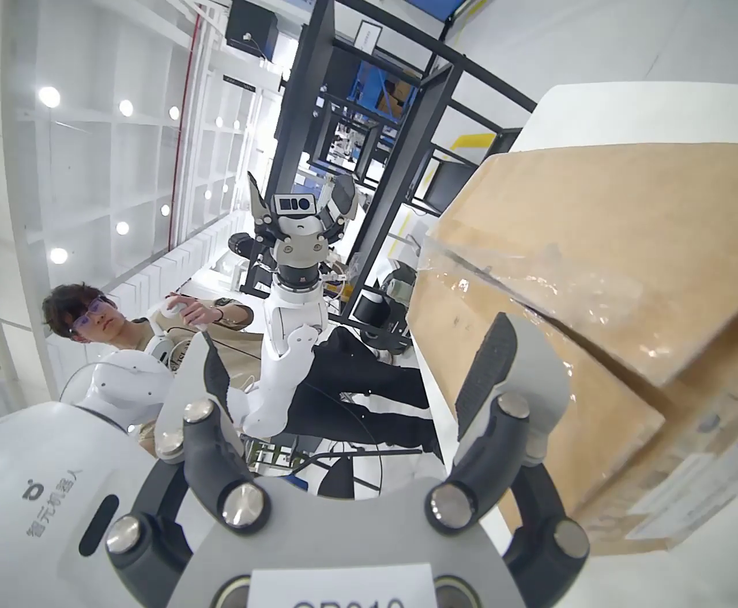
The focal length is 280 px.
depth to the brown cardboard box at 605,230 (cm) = 16
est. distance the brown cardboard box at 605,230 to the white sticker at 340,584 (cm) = 21
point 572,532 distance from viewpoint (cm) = 6
